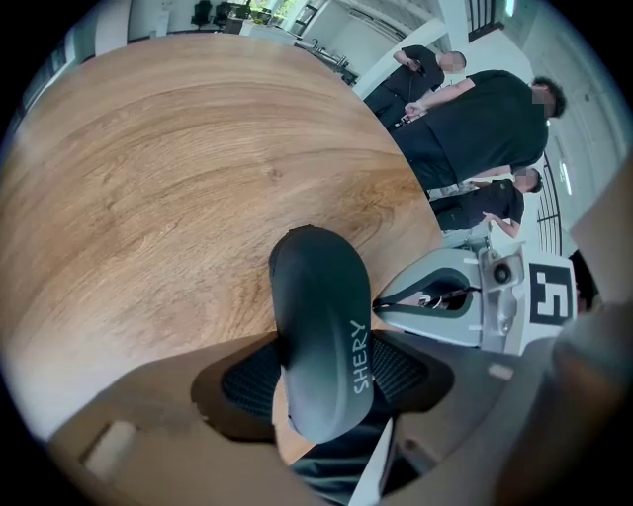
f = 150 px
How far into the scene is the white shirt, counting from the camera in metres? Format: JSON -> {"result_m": null}
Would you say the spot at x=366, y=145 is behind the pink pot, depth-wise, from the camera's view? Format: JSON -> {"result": null}
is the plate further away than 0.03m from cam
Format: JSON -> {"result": null}
Range to the spot at x=298, y=175 in metres? Format: JSON -> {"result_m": 0.154}
Give a pixel on the case, and its distance along the optical axis in metres. Format: JSON -> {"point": [318, 337], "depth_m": 0.070}
